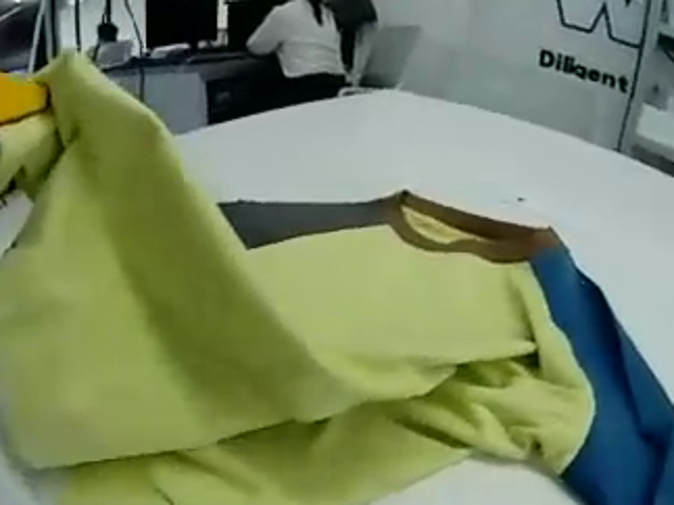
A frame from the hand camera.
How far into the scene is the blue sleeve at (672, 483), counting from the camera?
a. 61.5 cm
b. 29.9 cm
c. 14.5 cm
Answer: c
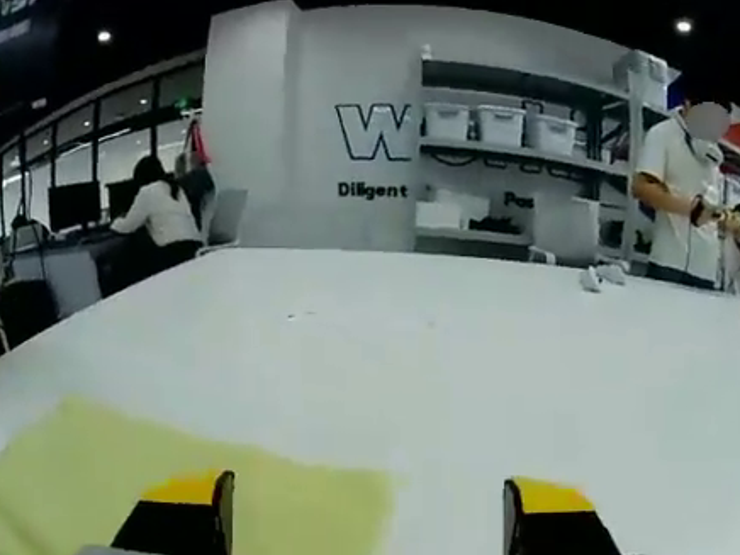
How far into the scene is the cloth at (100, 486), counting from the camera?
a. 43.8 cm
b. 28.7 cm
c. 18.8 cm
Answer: c
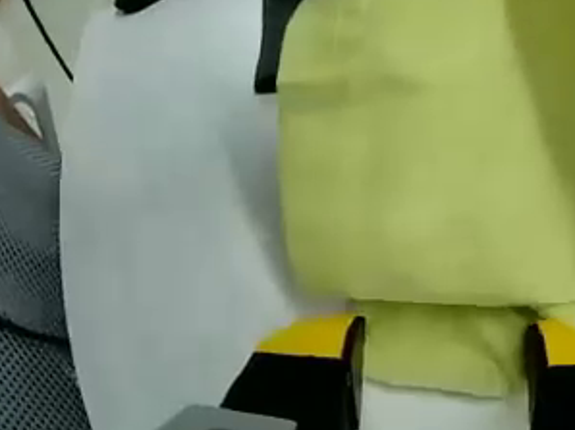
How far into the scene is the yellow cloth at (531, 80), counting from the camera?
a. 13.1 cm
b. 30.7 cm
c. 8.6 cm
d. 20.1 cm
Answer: c
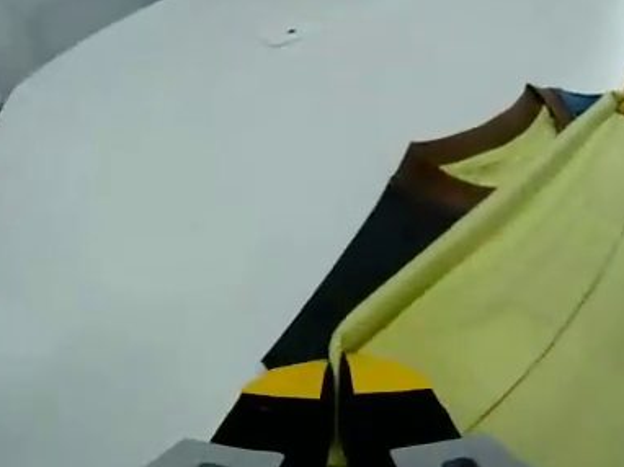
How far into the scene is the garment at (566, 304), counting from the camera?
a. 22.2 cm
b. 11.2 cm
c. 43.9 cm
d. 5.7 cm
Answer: b
